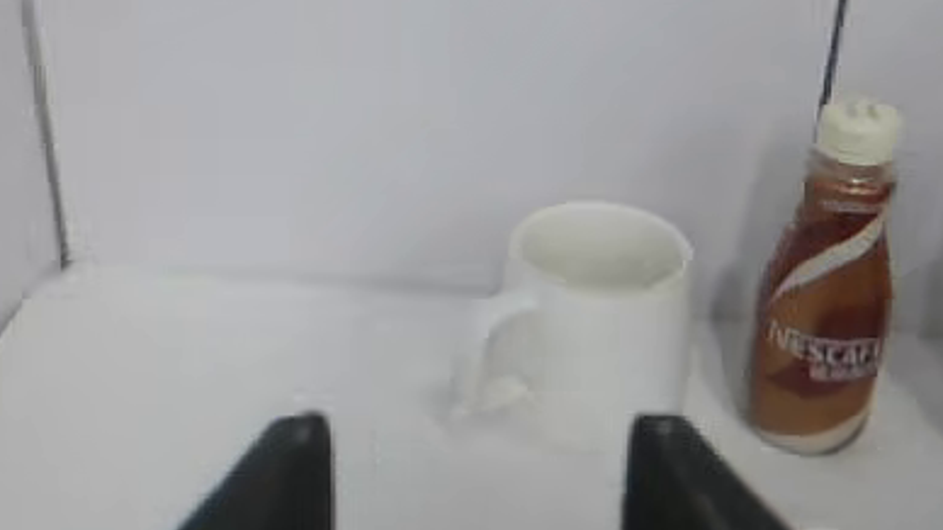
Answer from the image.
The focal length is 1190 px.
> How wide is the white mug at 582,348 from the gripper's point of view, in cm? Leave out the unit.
9.4
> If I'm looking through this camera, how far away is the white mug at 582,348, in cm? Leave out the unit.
51.4
